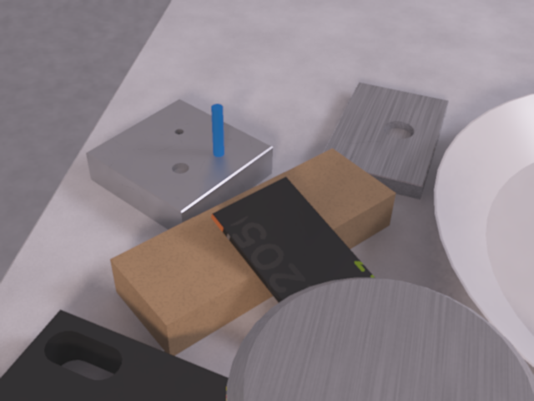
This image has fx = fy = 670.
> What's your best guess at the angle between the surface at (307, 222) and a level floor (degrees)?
15°
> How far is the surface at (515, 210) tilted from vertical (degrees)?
90°
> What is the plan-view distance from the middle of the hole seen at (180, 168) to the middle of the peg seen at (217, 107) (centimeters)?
2 cm
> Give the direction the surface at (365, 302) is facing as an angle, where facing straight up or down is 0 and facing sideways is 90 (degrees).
0°
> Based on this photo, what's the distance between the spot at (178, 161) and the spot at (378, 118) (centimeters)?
13 cm
